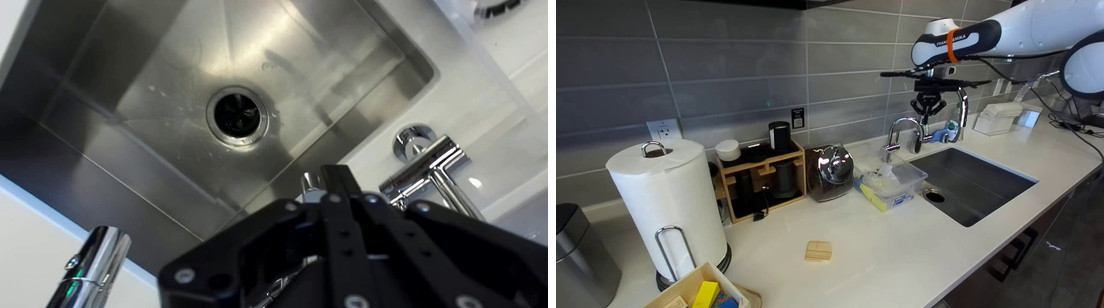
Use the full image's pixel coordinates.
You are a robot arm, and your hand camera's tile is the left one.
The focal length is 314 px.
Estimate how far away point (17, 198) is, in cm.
50.1
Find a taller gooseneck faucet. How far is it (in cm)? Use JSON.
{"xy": [92, 264], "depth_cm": 19.4}
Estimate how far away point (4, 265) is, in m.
0.561
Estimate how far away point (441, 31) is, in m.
0.347
